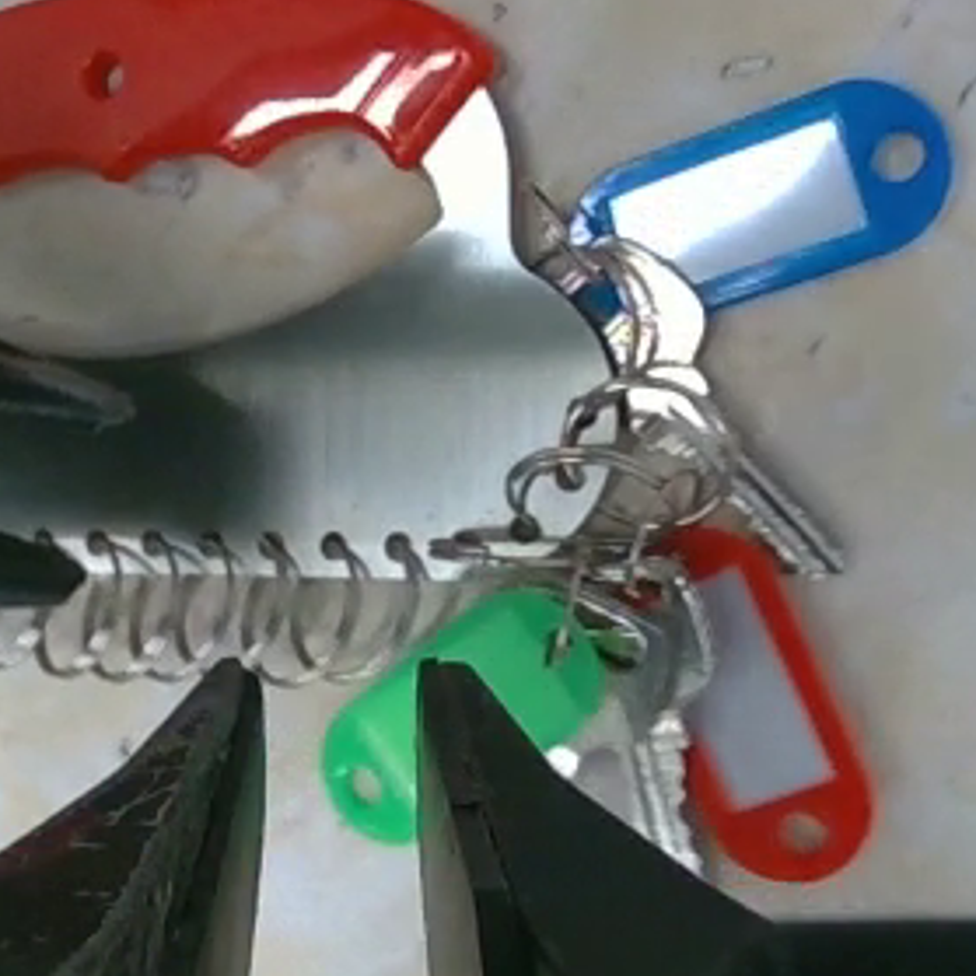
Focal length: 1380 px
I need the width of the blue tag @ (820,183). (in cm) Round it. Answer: 2 cm
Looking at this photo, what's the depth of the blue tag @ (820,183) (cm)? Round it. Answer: 17 cm
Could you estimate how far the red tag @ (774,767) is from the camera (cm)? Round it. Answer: 18 cm
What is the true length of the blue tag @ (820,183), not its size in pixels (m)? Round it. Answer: 0.04 m
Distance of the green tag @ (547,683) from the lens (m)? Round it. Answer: 0.18 m
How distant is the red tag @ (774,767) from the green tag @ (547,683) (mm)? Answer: 32 mm
